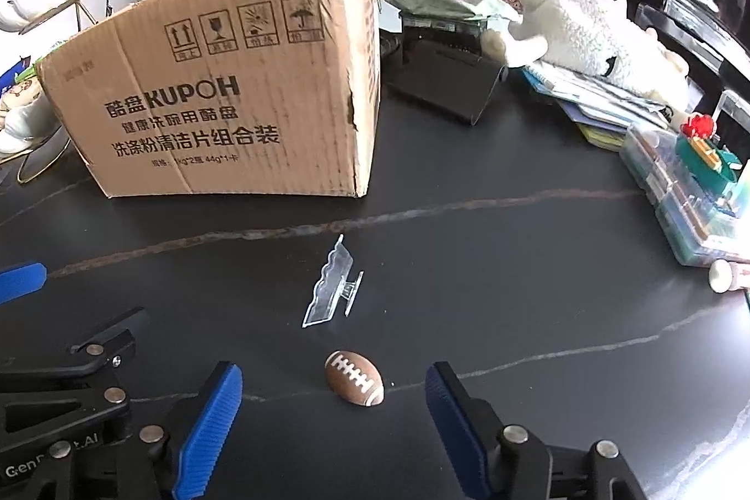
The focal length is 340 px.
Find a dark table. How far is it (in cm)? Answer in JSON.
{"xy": [535, 301], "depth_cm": 16.8}
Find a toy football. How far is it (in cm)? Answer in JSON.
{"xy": [354, 377], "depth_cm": 14.1}
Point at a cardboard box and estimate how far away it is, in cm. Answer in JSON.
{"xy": [232, 96], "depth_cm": 16.2}
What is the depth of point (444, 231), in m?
0.202
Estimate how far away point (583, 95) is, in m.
0.249
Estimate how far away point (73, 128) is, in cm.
18.6
